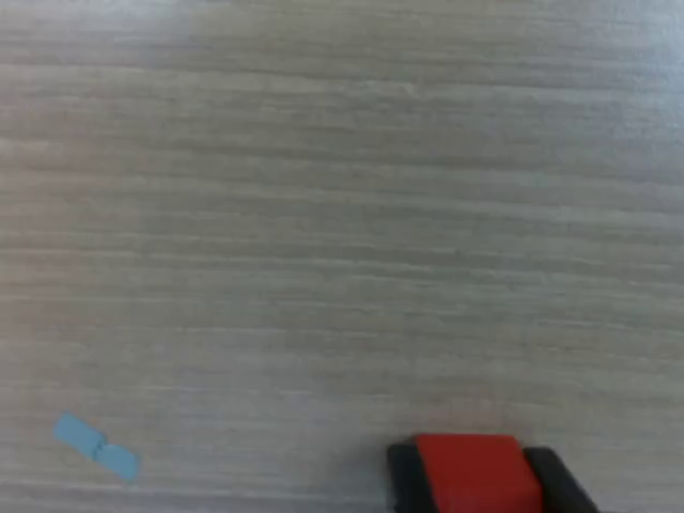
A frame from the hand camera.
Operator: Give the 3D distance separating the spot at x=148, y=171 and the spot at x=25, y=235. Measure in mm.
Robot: About 33 mm.
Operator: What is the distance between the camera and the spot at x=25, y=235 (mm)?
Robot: About 155 mm.
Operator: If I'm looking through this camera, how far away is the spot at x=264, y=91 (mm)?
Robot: About 148 mm.
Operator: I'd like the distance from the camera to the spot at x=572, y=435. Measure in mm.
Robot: About 166 mm.
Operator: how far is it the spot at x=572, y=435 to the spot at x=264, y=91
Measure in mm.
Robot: About 113 mm.
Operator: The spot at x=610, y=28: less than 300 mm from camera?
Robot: Yes.
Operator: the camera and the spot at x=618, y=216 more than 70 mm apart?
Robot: Yes.
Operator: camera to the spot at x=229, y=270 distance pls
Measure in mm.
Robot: About 157 mm.
